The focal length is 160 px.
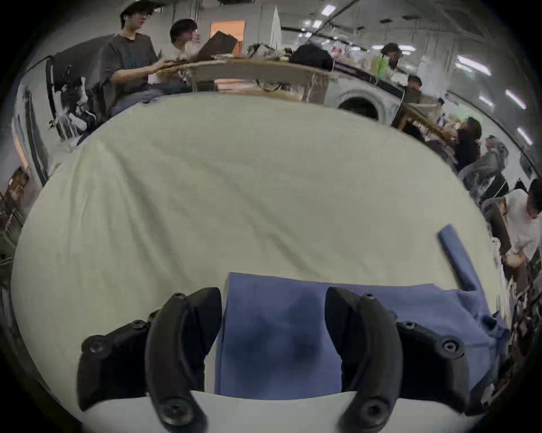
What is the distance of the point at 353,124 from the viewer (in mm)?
475

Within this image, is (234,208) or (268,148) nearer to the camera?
(234,208)

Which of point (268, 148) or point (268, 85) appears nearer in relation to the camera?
point (268, 148)

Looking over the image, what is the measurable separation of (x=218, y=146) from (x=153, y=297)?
23.6 centimetres

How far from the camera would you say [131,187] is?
0.17m

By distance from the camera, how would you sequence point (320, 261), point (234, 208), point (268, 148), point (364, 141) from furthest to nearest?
point (364, 141) → point (268, 148) → point (234, 208) → point (320, 261)

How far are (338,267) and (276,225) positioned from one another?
0.07 meters

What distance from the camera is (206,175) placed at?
0.20m

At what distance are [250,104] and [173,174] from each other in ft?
1.38

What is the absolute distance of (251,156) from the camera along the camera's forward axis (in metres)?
0.23

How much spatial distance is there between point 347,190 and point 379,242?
0.09m

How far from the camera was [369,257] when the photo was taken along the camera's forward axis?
0.15 meters

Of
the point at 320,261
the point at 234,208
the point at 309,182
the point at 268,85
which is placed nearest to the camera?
the point at 320,261

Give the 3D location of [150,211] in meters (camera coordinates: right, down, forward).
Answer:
(-0.138, -0.007, 0.151)

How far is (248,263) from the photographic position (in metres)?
0.14

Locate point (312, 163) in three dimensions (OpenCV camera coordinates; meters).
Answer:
(0.067, -0.087, 0.246)

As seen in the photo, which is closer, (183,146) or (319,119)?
(183,146)

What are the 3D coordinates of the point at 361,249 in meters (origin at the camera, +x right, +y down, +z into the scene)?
(0.099, 0.035, 0.158)

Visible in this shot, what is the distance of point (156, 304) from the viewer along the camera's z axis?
0.329 ft

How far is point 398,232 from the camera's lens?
18.1 centimetres

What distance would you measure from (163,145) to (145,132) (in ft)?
0.43

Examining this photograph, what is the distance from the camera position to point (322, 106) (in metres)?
0.59

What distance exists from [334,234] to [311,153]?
0.17 metres
